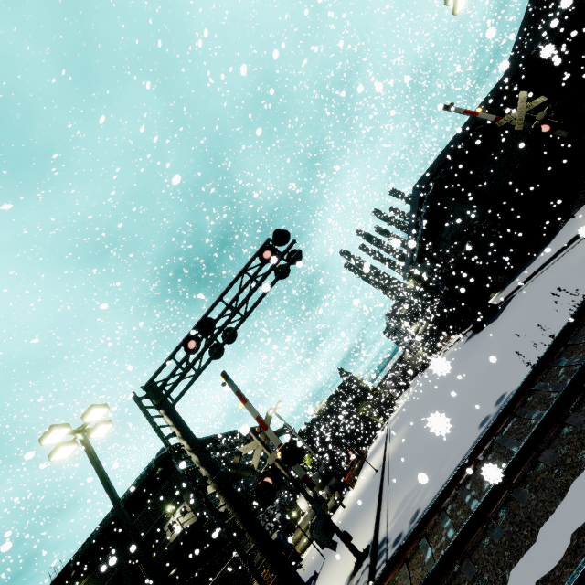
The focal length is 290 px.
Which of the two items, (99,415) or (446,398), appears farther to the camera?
(446,398)

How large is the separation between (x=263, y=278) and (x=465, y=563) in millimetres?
8584

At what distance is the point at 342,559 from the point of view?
11.1 metres

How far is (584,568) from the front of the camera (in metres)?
2.48

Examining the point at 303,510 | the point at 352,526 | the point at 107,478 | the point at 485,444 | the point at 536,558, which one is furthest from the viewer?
the point at 303,510

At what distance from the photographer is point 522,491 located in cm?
436

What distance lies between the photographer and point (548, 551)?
3.40 metres

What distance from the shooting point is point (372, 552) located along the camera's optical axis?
28.0 ft

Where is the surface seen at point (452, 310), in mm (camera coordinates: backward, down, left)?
(-25125, 1531, -13701)

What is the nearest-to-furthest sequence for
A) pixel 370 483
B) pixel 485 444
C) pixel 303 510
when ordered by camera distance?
pixel 485 444 < pixel 370 483 < pixel 303 510

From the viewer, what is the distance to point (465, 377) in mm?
15883

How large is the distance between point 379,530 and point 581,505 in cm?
874

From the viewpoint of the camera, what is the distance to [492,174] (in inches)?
966

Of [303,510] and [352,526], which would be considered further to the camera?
[303,510]

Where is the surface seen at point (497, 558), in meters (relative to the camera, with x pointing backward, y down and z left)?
(-3.99, 3.62, -2.80)

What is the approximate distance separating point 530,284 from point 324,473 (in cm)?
2956

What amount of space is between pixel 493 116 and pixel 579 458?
517 inches

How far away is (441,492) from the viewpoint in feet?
21.3

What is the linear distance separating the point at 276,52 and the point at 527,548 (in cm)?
817

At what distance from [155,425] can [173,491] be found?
2195cm

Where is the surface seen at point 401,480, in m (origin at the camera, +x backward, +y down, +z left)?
(-12.80, 8.22, -4.78)

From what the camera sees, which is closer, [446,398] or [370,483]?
[446,398]

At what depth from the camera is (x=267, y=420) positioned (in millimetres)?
10883
